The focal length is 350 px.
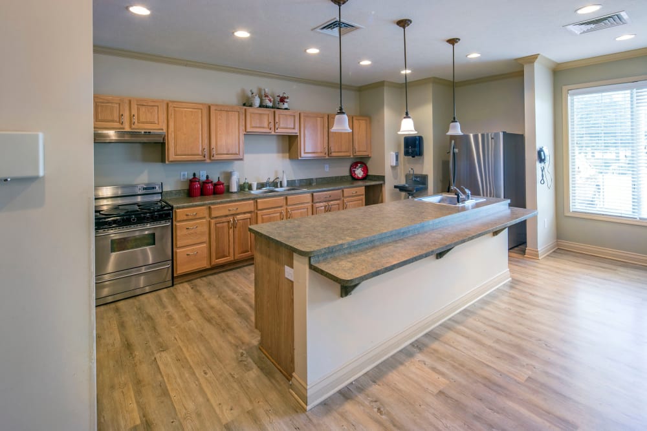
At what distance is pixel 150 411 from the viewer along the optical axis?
201 centimetres

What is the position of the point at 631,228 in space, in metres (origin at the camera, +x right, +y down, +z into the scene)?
(3.92, 0.16, 4.49)

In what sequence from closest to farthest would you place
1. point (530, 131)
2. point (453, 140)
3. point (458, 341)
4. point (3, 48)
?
1. point (3, 48)
2. point (458, 341)
3. point (530, 131)
4. point (453, 140)

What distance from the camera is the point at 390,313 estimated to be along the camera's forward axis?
2.54 m

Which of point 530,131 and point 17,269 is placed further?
point 530,131

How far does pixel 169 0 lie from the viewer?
271 centimetres

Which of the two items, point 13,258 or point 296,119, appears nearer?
point 13,258

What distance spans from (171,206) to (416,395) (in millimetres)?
3026

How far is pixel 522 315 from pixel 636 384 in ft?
3.11

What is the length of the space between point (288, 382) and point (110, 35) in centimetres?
358

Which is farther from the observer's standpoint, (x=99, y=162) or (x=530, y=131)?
(x=530, y=131)

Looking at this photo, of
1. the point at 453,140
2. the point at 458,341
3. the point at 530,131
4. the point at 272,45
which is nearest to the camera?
the point at 458,341

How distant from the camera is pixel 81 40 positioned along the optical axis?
1183mm

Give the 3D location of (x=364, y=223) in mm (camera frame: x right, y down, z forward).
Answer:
(312, 64, 2680)

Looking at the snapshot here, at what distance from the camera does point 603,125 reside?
180 inches

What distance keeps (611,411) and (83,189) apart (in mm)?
2818

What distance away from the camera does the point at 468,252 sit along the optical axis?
3.30 m

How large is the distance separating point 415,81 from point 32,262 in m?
5.71

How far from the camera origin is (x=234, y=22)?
3164mm

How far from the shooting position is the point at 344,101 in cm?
618

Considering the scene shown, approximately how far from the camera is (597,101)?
4594 mm

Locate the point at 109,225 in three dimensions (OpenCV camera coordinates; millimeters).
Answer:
(-2052, 93, 3391)

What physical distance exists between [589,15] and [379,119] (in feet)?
10.3
